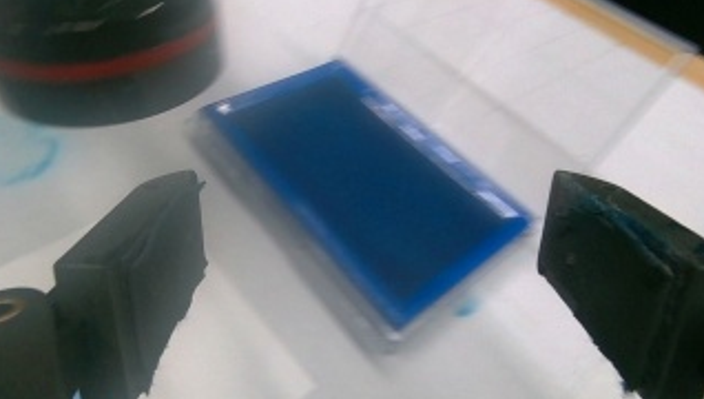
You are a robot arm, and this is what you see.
Q1. distance from the spot at pixel column 373, row 298 to the spot at pixel column 142, row 264, in centimeters?
A1. Roughly 10.8cm in a straight line.

Q2. distance from the spot at pixel column 342, row 136 to the spot at pixel column 454, row 357, in centimeters?
A2. Roughly 10.6cm in a straight line.

Q3. distance from the spot at pixel column 40, row 98 to the spot at pixel column 215, row 355, in centimeters?
A3. Roughly 10.2cm in a straight line.

Q4. Depth to the spot at pixel column 454, row 357, please. (Unit: centimeters)
A4. Around 17.6cm.

Q5. Guess how far the spot at pixel column 40, row 98 is from the lens. (Unit: centimeters)
A5. That's 9.1cm.

Q6. What's the camera depth reading for the spot at pixel column 682, row 202, in centimeters?
A6. The depth is 25.3cm.

